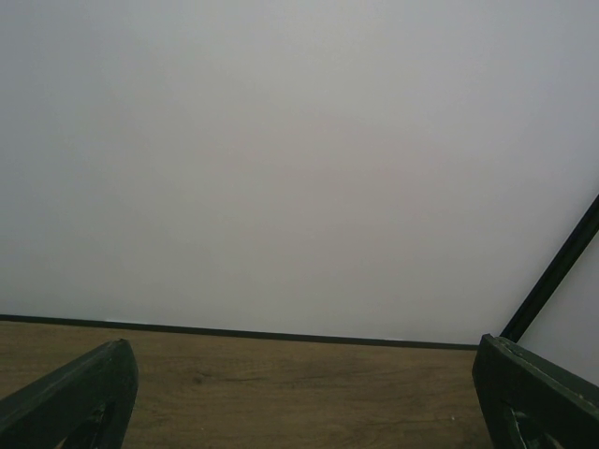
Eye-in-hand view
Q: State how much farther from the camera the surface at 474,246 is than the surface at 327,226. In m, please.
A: About 0.133 m.
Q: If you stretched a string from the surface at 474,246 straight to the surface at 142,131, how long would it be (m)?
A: About 0.645 m.
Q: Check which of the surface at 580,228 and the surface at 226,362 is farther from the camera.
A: The surface at 580,228.
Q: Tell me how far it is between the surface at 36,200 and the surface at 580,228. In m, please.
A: About 1.020 m.
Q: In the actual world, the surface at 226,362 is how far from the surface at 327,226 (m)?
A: About 0.267 m.
